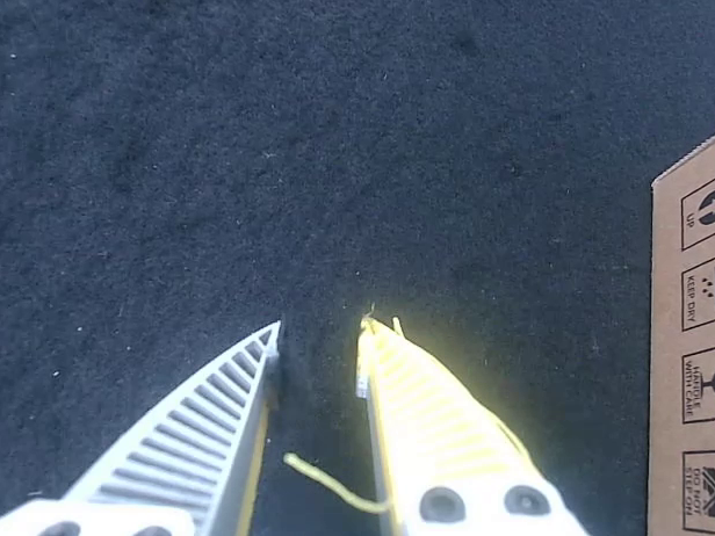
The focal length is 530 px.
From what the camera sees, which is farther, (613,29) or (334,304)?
(613,29)

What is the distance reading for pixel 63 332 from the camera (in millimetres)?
162

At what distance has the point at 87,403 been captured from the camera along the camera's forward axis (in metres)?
0.16

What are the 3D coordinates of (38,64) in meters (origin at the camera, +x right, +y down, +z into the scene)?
(-0.117, -0.075, 0.192)

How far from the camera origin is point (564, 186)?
0.22 meters

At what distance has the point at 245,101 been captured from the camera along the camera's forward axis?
0.20m

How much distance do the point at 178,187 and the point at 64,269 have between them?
4.6 centimetres

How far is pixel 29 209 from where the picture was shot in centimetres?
17.3

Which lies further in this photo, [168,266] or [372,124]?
[372,124]

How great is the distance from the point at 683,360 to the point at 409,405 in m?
0.13

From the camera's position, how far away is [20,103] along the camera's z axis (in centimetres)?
18.5

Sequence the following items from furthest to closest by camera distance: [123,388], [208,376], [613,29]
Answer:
[613,29]
[123,388]
[208,376]

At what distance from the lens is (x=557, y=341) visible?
19.4cm

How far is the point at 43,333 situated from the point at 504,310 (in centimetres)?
15.3

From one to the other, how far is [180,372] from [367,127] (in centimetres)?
11.7

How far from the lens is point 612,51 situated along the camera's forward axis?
253mm

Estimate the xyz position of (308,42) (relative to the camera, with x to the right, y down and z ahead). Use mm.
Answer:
(-21, -94, 220)

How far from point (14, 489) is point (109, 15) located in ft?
0.56

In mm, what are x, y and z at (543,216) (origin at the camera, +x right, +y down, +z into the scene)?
(74, -21, 212)

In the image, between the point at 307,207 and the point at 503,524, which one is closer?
the point at 503,524

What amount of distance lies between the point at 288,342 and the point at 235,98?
0.10 meters

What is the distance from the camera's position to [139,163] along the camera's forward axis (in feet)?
0.61

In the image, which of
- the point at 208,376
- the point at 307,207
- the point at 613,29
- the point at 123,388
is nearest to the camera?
the point at 208,376
